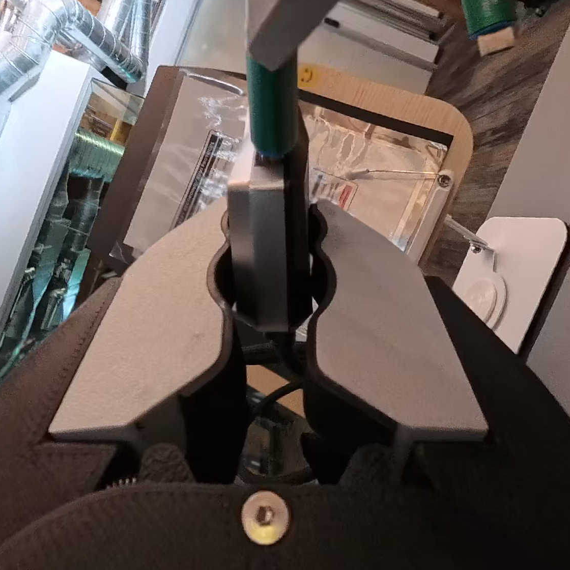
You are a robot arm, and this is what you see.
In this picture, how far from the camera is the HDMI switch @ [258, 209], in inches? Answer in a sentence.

Measured from the camera, the HDMI switch @ [258, 209] is 3 inches away.

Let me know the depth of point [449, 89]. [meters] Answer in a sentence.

Point [449, 89] has a depth from the camera of 3.20 meters.

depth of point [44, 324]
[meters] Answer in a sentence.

From the lens, point [44, 324] is about 4.17 meters away.

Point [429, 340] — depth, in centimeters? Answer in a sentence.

The estimated depth of point [429, 340] from the camera is 8 centimeters.

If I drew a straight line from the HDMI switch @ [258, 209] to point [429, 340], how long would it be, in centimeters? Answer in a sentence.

The 3D distance between the HDMI switch @ [258, 209] and point [429, 340] comes to 4 centimeters.

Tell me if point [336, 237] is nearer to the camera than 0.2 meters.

Yes

